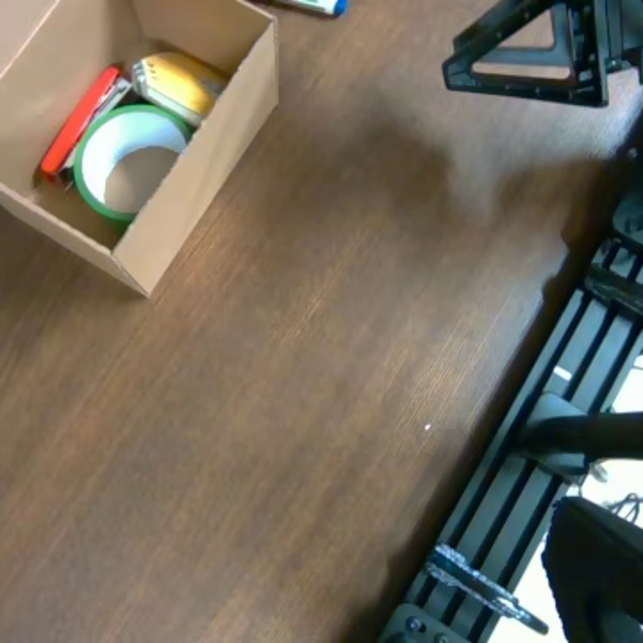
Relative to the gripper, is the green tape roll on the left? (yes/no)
Yes.

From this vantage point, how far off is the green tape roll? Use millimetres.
431 mm.

